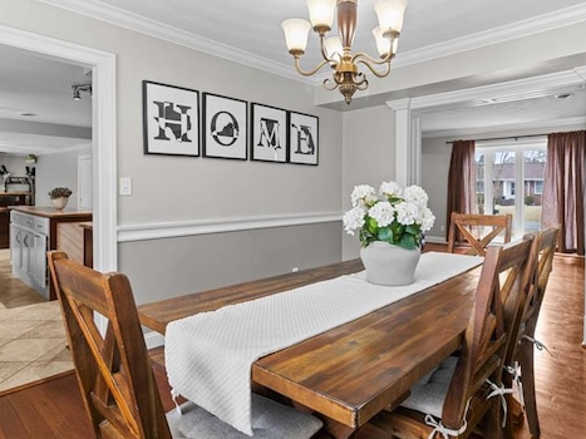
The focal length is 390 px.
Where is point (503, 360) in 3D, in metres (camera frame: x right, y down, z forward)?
(0.77, 0.51, 1.37)

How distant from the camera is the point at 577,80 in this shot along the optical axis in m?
2.61

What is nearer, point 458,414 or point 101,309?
point 101,309

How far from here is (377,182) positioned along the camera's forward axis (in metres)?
3.89

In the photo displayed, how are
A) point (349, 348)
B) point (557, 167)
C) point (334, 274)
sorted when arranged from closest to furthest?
1. point (349, 348)
2. point (334, 274)
3. point (557, 167)

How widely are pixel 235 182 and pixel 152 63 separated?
106 centimetres

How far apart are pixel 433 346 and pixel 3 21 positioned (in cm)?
265

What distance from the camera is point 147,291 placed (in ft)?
9.37

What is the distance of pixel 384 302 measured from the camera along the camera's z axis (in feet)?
4.67

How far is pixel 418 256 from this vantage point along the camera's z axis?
5.40ft

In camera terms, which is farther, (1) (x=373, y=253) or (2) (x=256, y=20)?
(2) (x=256, y=20)

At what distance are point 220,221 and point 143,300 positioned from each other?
2.60 feet

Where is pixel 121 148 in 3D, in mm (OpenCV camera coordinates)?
(-1110, -468, 2677)

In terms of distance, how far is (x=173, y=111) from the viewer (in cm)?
290

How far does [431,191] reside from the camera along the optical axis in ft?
26.1

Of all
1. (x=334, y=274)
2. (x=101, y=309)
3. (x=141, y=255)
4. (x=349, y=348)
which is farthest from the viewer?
(x=141, y=255)

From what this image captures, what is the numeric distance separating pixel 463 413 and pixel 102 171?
2.43m

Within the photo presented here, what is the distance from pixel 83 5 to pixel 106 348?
2.26 m

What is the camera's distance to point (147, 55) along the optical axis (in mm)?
2765

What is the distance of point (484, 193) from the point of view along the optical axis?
7277mm

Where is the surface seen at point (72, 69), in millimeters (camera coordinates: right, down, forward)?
(-2001, -1380, 3767)

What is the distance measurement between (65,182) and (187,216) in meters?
7.49

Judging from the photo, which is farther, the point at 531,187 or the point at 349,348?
the point at 531,187
